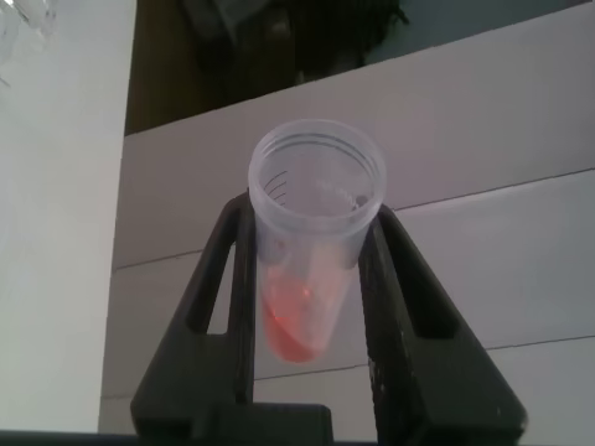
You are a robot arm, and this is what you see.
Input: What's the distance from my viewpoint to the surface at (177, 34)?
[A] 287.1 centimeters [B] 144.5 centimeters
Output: [A] 287.1 centimeters
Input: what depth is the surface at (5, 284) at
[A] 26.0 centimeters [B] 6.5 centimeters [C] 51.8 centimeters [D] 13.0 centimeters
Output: [A] 26.0 centimeters
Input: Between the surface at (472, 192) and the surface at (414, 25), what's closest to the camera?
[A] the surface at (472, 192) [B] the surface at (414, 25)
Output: [A] the surface at (472, 192)
